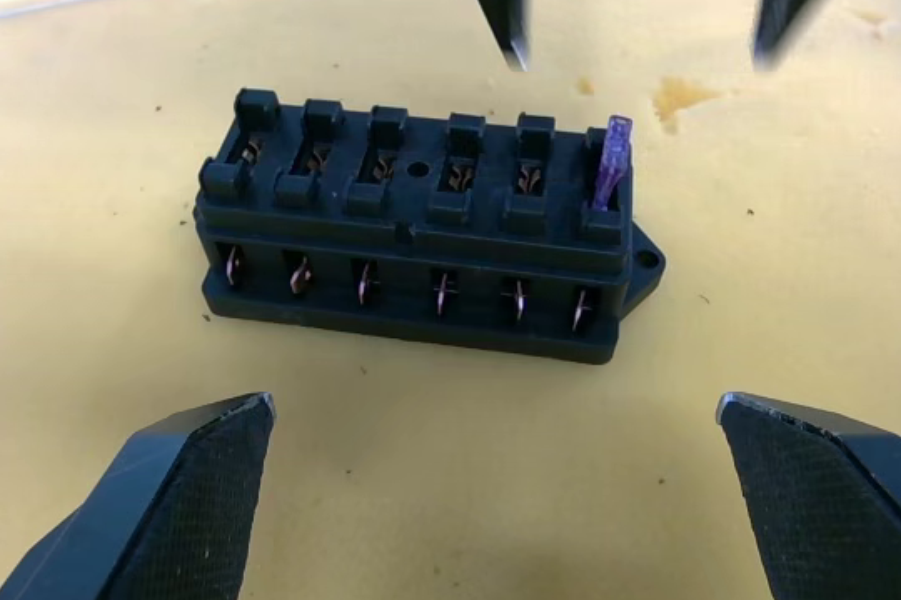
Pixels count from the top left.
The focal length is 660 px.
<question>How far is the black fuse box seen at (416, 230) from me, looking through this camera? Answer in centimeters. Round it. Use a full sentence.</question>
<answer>In this image, the depth of the black fuse box seen at (416, 230) is roughly 13 cm.</answer>
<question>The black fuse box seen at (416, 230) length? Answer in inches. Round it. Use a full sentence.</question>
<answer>At full length, the black fuse box seen at (416, 230) measures close to 4 in.</answer>
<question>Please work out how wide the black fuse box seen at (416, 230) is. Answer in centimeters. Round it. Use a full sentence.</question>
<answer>For the black fuse box seen at (416, 230), the width is 5 cm.</answer>
